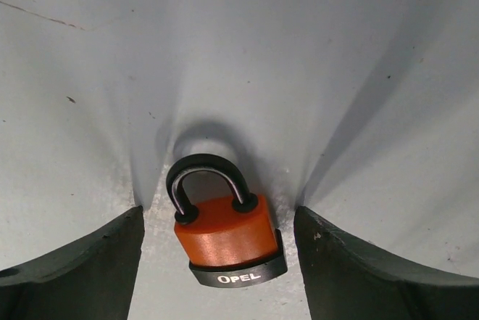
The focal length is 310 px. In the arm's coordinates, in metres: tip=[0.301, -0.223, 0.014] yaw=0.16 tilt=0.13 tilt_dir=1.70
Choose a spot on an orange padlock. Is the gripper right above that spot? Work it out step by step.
Orange padlock: at (228, 236)
Spot straight below the gripper: (217, 214)
Offset right in the picture ≈ 0.005 m
Offset up in the picture ≈ 0.008 m (measured parallel to the ground, though from here the point appears below the landing spot)
Picture right, in the arm's axes = (cos(yaw), sin(yaw)) = (cos(0.16), sin(0.16)) = (0.987, 0.159)
Picture up, in the arm's axes = (-sin(yaw), cos(yaw)) = (-0.159, 0.987)
Move = offset right × picture right + offset up × picture up = 0.005 × (0.987, 0.159) + 0.008 × (-0.159, 0.987) = (0.004, 0.009) m
Goal = tip + move = (0.301, -0.223) + (0.004, 0.009) = (0.305, -0.214) m
Length of the move = √(0.004² + 0.009²) = 0.010 m
Lined up (within 0.02 m)? 0.010 < 0.02, so yes
